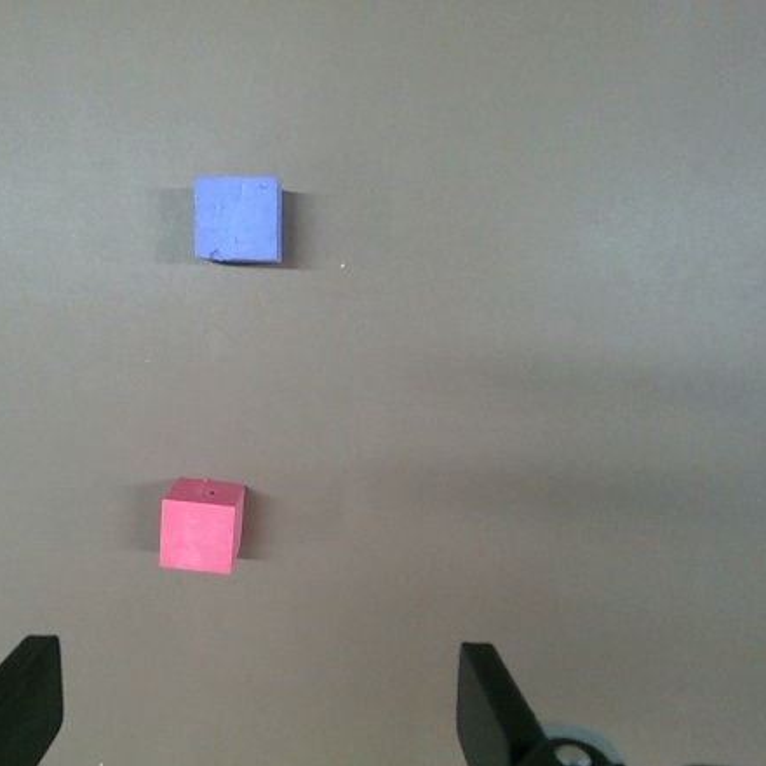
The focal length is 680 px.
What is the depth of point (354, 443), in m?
0.59
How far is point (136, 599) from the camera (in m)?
0.62
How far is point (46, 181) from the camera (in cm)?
55.2
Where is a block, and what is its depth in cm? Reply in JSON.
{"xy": [237, 209], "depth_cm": 49.5}
